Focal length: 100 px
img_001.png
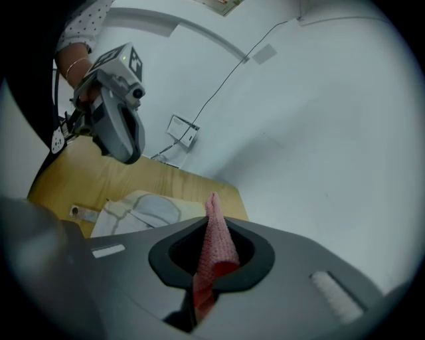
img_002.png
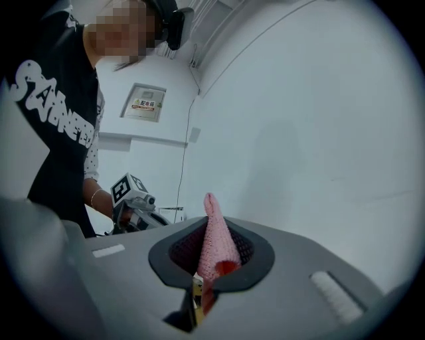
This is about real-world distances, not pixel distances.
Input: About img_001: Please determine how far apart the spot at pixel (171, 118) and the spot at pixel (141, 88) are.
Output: 0.872m
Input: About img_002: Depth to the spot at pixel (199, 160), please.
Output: 1.040m
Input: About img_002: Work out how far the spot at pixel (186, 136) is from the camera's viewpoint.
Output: 1.168m
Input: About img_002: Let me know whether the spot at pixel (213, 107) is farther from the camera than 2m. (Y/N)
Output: N
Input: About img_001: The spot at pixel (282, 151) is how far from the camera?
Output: 0.303m
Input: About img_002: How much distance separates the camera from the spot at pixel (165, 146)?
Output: 1.080m
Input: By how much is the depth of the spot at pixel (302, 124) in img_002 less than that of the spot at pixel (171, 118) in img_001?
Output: 0.574m
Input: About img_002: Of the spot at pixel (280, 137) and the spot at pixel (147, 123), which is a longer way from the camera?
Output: the spot at pixel (147, 123)
